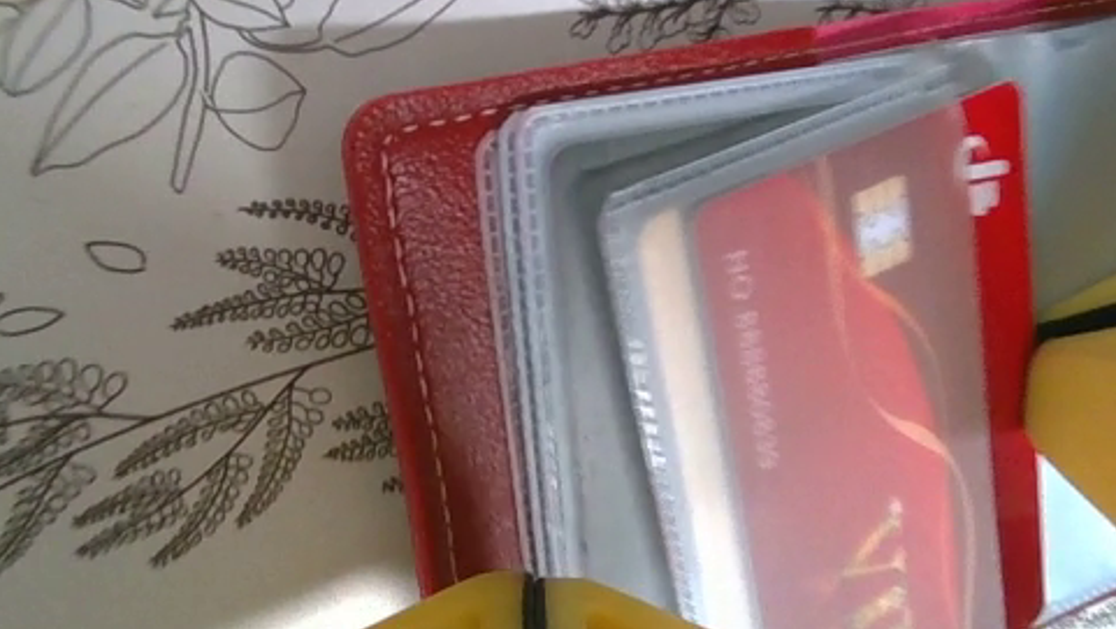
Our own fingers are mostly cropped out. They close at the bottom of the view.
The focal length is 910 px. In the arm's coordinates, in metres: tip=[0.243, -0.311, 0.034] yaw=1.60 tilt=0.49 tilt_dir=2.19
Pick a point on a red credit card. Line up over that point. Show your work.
Red credit card: pixel (810, 430)
Going straight down, the gripper lands at: (502, 585)
Gap right in the image ≈ 0.039 m
Gap up in the image ≈ 0.013 m
Image right, in the arm's axes = (cos(yaw), sin(yaw)) = (cos(1.60), sin(1.60)) = (-0.029, 1.000)
Image up, in the arm's axes = (-sin(yaw), cos(yaw)) = (-1.000, -0.029)
Move = gap right · image right + gap up · image up = 0.039 · (-0.029, 1.000) + 0.013 · (-1.000, -0.029) = (-0.014, 0.039) m
New position = tip + move = (0.243, -0.311) + (-0.014, 0.039) = (0.229, -0.272) m
Length of the move = √((-0.014)² + 0.039²) = 0.041 m
Lined up already (within 0.02 m)? 0.041 ≥ 0.02, so no
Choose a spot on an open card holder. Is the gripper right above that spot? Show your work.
Open card holder: pixel (428, 337)
Going straight down, the gripper lands at: (502, 585)
Gap right in the image ≈ -0.006 m
Gap up in the image ≈ 0.028 m
Image right, in the arm's axes = (cos(yaw), sin(yaw)) = (cos(1.60), sin(1.60)) = (-0.029, 1.000)
Image up, in the arm's axes = (-sin(yaw), cos(yaw)) = (-1.000, -0.029)
Move = gap right · image right + gap up · image up = -0.006 · (-0.029, 1.000) + 0.028 · (-1.000, -0.029) = (-0.028, -0.007) m
New position = tip + move = (0.243, -0.311) + (-0.028, -0.007) = (0.215, -0.318) m
Length of the move = √((-0.028)² + (-0.007)²) = 0.029 m
Lined up (within 0.02 m)? 0.029 ≥ 0.02, so no
